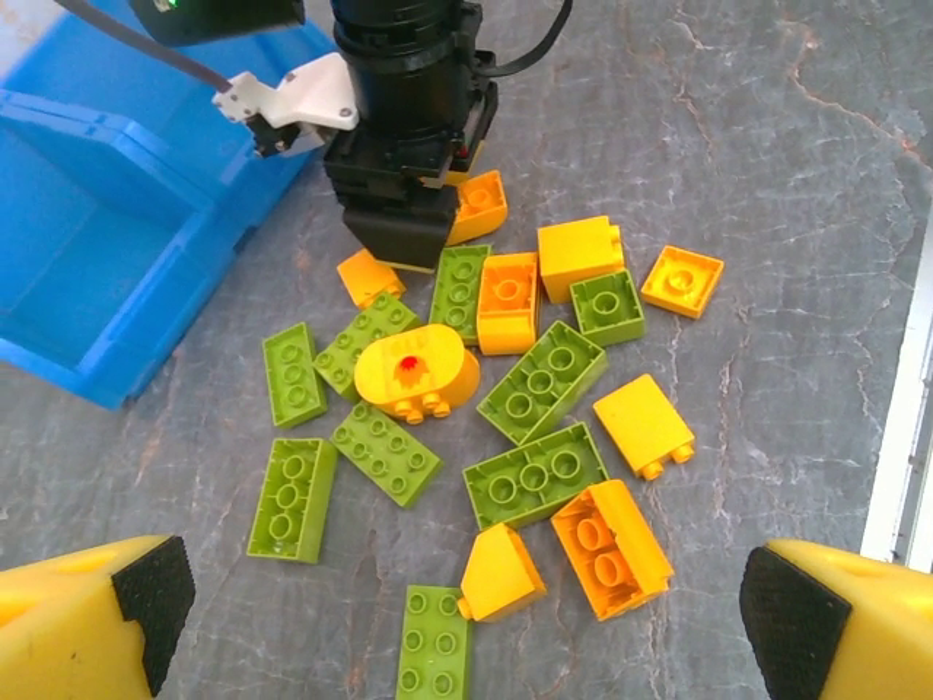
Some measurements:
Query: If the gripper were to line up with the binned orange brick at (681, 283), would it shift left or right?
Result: Right, I think.
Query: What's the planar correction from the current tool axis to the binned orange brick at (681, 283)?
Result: Move the gripper 11 cm to the right and 3 cm down.
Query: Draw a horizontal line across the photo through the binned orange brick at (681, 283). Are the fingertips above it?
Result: No.
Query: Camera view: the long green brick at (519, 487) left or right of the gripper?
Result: Pretty sure it's right.
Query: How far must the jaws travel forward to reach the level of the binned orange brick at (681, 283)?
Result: Around 22 cm to go.
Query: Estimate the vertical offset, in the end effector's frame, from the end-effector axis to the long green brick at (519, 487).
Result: In the tool frame, the vertical correction needed to align with the long green brick at (519, 487) is 11 cm down.
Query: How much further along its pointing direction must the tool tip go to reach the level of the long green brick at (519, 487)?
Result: Around 15 cm to go.
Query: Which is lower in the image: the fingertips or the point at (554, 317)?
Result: In the image, the fingertips appear lower than the point at (554, 317).
